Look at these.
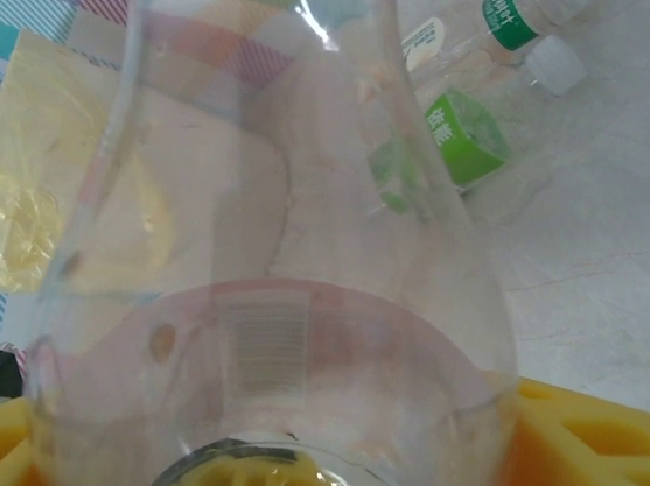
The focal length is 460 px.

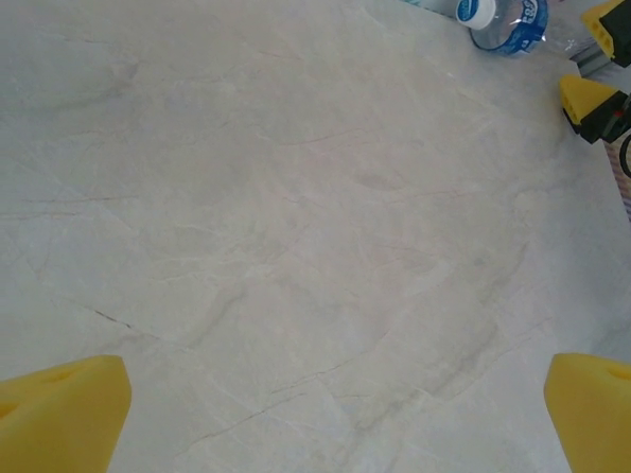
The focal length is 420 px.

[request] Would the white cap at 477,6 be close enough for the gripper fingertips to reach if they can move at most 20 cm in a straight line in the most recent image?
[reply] No
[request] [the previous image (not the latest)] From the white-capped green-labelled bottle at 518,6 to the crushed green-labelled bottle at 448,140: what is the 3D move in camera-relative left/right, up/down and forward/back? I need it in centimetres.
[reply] Left: 3.9 cm, down: 8.1 cm, forward: 1.3 cm
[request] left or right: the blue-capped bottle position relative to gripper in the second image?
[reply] Right
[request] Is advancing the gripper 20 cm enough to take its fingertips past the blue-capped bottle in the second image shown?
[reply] No
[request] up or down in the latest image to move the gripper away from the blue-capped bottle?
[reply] Down
